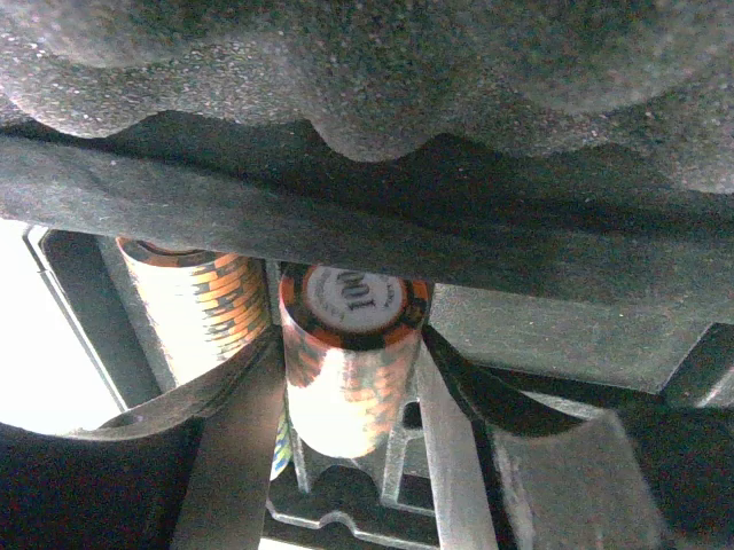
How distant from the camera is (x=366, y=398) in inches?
4.87

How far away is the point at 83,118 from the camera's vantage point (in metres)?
0.072

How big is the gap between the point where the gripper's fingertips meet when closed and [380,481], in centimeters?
12.6

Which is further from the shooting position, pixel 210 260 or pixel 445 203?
pixel 210 260

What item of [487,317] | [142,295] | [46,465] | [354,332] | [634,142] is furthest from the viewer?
[487,317]

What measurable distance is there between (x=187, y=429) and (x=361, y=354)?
0.048m

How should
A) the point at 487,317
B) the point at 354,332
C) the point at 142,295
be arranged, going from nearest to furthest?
the point at 354,332, the point at 142,295, the point at 487,317

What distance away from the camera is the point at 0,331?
0.814 ft

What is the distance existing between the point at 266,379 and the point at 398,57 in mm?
86

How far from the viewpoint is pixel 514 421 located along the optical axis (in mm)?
71

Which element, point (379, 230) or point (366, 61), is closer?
point (366, 61)

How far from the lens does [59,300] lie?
0.131 meters

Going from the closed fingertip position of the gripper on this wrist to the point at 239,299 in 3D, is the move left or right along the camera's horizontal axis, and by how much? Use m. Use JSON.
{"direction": "left", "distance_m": 0.034}

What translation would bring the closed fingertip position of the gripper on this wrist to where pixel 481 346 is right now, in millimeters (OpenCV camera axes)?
(48, 7, 24)

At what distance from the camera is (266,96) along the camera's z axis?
7.8 cm

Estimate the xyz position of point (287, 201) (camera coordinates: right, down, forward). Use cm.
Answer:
(-1.5, -1.4, 8.1)

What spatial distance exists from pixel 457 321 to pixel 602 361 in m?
0.057

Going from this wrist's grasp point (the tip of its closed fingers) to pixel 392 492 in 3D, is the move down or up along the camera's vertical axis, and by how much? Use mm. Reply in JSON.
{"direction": "down", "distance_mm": 92}

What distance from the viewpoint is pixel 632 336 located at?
0.514ft

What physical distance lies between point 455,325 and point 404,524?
0.133 meters

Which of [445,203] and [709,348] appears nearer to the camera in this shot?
[445,203]

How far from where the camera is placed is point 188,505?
0.066 m

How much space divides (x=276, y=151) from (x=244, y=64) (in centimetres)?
1.6

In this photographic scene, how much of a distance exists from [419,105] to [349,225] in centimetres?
2.6

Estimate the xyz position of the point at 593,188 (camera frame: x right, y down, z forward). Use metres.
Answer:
(0.038, -0.015, 0.077)

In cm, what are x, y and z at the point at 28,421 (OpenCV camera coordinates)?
(-24.8, 10.4, 32.2)

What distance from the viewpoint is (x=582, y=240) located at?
2.99 inches
